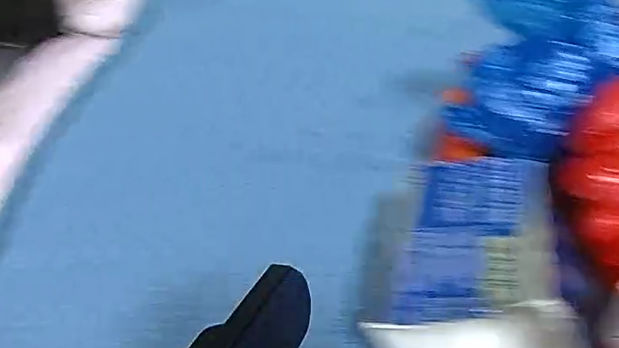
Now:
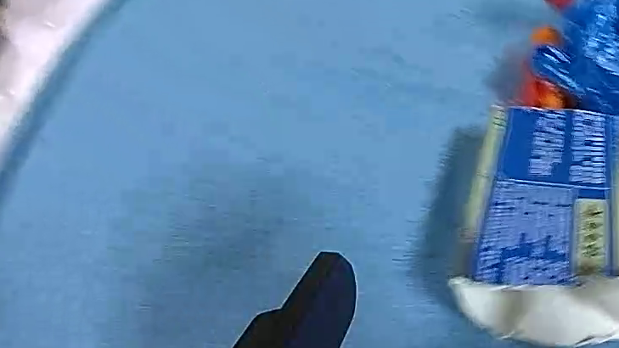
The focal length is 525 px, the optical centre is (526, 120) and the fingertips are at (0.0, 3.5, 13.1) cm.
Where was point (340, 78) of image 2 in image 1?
[271, 164]
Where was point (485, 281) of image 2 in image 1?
[405, 323]
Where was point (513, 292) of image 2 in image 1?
[434, 331]
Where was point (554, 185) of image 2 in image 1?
[465, 229]
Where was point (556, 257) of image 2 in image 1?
[471, 294]
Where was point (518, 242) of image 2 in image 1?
[432, 284]
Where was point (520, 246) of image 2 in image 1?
[435, 288]
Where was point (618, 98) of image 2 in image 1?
[524, 142]
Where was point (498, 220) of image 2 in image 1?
[414, 267]
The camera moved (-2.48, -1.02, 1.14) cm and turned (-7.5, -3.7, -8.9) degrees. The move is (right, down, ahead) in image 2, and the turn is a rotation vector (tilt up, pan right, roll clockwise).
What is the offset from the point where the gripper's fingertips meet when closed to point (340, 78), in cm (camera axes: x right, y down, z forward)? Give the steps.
Same point in image 1: (271, 164)
Lens distortion: too large to triangulate
Estimated depth ~ 26.3 cm
Right of the camera ~ -9.8 cm
Down from the camera ~ -2.2 cm
From the fingertips = (right, down, depth) - fingertips = (-9.8, -2.2, 26.3) - (0.0, 3.5, 13.1) = (-9.8, -5.7, 13.2) cm
Between the fingers? no
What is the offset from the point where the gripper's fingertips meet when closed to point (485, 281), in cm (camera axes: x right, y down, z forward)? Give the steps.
Same point in image 1: (405, 323)
Lens distortion: too large to triangulate
Estimated depth ~ 14.9 cm
Right of the camera = (x - centre x) * depth / focal length = (485 - 526) * 14.9 / 525 = -1.2 cm
Down from the camera = (y - centre y) * depth / focal length = (281 - 120) * 14.9 / 525 = 4.6 cm
From the fingertips = (right, down, depth) - fingertips = (-1.2, 4.6, 14.9) - (0.0, 3.5, 13.1) = (-1.2, 1.1, 1.8) cm
Between the fingers? maybe
